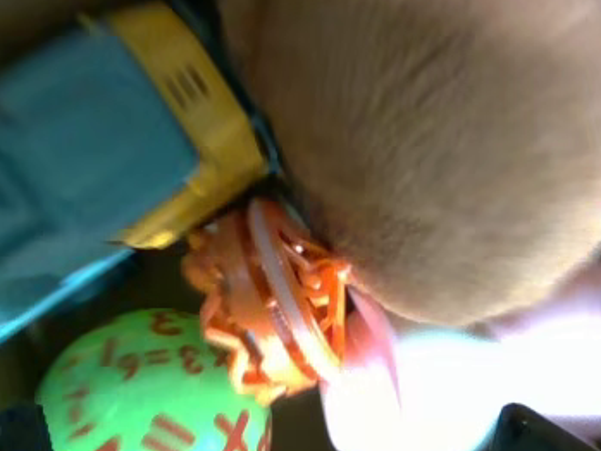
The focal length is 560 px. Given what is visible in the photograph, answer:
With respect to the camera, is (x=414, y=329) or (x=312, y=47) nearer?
(x=312, y=47)

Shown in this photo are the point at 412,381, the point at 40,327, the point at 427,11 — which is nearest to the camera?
the point at 427,11

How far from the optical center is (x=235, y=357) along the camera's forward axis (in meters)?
0.124

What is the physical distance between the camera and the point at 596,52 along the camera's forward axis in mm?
100

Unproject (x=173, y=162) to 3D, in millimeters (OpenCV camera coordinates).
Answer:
(-27, -13, 116)

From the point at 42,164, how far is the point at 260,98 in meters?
0.049

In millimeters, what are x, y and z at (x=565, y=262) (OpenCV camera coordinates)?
(53, 8, 117)

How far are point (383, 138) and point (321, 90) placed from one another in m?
0.016

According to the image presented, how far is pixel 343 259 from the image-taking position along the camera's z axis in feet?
0.418

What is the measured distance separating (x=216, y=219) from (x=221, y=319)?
0.024 meters

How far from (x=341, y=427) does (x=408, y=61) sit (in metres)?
0.099

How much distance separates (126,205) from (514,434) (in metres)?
0.082

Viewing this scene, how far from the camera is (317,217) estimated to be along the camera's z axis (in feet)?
0.415

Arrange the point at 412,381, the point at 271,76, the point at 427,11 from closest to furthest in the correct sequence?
the point at 427,11 → the point at 271,76 → the point at 412,381

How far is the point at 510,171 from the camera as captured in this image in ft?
0.348

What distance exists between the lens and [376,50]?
0.329ft

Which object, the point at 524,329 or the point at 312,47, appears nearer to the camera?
the point at 312,47

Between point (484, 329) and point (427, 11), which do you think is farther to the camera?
point (484, 329)

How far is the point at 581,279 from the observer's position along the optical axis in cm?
14.9

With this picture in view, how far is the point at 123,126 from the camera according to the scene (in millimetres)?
115

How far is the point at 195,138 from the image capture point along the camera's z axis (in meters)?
0.121

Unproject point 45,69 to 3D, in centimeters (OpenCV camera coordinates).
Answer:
(-5.4, -3.3, 11.4)

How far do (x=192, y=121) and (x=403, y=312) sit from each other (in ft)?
0.221
